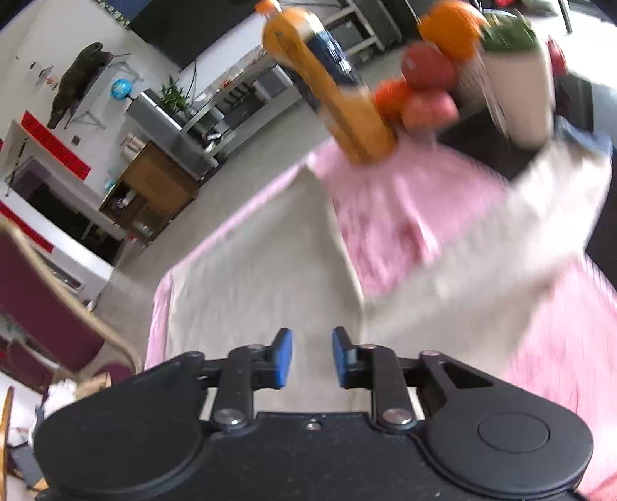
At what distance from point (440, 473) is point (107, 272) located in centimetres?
401.8

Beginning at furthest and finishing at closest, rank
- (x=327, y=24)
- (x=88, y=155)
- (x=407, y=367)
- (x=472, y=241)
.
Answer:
1. (x=88, y=155)
2. (x=327, y=24)
3. (x=472, y=241)
4. (x=407, y=367)

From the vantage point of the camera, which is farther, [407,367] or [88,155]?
[88,155]

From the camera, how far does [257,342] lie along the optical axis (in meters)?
0.36

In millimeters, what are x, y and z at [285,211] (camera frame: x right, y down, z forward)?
(-49, -96, 485)

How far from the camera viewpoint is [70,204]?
253.4cm

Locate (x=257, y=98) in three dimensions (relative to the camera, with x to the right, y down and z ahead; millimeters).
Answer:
(-440, -1306, 1918)

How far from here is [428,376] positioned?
78 mm

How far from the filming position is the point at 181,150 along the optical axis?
2.02m

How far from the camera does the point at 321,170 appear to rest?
0.49m

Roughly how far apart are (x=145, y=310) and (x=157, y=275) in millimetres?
281

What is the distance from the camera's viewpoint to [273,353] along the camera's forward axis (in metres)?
0.10

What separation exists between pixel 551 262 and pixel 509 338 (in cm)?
8.5

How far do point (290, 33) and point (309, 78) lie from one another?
7.0 cm

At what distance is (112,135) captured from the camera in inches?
74.70

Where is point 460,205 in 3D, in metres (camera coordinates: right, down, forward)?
(0.165, -0.071, 0.292)

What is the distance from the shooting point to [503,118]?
0.868ft

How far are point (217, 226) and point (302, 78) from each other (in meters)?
1.42

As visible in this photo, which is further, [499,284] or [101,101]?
[101,101]

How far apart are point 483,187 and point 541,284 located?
0.454ft

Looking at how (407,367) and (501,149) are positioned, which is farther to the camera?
(501,149)

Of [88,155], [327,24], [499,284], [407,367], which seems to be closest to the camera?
[407,367]

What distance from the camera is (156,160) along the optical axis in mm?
1916
